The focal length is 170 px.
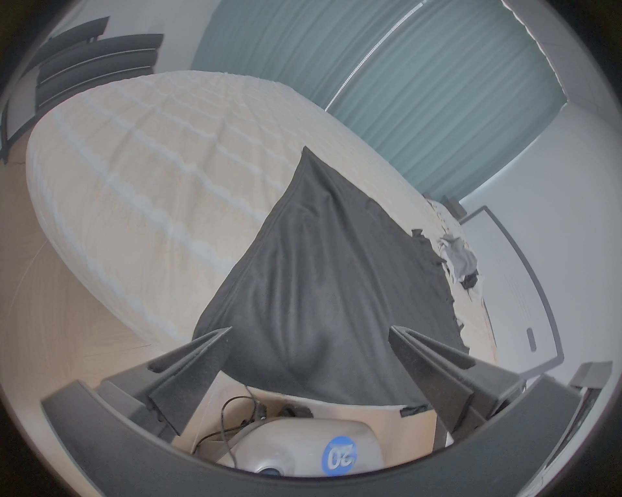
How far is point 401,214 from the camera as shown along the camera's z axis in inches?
21.18

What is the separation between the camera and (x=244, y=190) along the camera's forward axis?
201 mm

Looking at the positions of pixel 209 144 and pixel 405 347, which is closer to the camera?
pixel 405 347

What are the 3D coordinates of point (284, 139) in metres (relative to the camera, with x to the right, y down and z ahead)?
(-0.058, -0.247, 0.338)

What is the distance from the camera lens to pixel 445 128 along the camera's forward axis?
1.07 m

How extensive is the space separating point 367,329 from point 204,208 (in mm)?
232

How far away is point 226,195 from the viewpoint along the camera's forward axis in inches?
7.12

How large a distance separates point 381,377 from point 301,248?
7.50 inches

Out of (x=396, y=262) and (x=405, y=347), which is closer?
(x=405, y=347)

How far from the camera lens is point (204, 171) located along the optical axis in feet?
0.58

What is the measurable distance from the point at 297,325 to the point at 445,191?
7.187ft

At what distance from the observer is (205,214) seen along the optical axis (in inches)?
6.05

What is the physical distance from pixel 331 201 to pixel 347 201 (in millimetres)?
46

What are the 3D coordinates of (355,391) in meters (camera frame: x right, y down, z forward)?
(0.049, 0.153, 0.143)

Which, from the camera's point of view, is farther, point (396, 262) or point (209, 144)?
point (396, 262)

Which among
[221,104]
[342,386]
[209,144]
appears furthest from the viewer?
[221,104]

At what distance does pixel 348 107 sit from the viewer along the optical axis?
3.936 ft

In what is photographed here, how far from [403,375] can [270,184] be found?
1.115 ft

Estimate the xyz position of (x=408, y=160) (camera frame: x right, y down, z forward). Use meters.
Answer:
(0.978, -0.880, 1.400)

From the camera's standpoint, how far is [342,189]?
333 mm

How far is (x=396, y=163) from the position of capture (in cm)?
146.0

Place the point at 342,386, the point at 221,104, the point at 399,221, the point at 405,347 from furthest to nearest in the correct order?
the point at 399,221 > the point at 221,104 > the point at 342,386 > the point at 405,347

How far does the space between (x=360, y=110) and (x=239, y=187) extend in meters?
1.61
